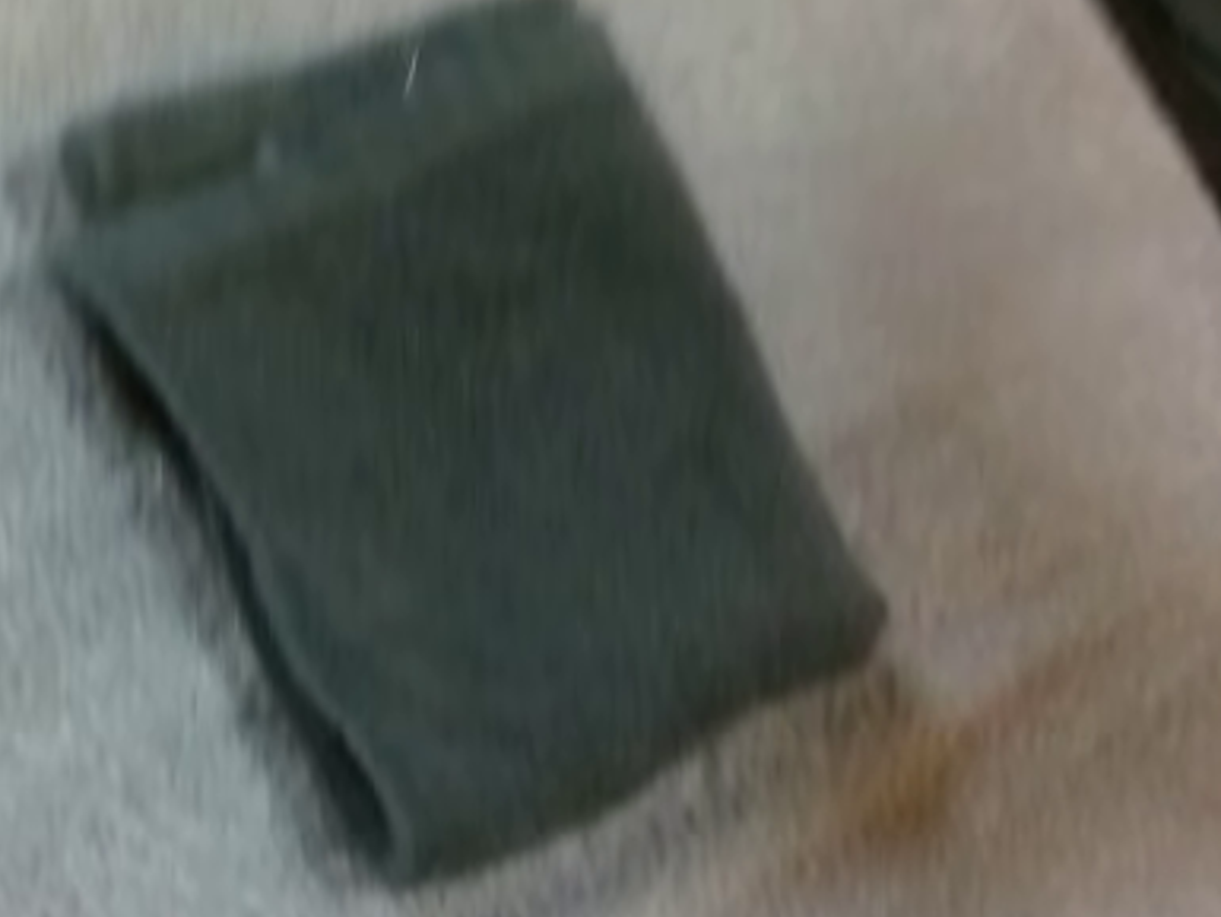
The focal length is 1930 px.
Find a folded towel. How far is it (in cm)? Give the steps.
Location: (470, 433)
Opposite edges: (283, 69), (660, 767)
Apparent size = sqrt((660 - 283)^2 + (767 - 69)^2) = 793 px
Physical size: about 15.0 cm
Depth = focal length * physical size / apparent size = 1930 * 15.0 / 793 = 36.5 cm
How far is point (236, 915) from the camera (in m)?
0.305
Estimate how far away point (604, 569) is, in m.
0.372
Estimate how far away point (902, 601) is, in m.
0.420
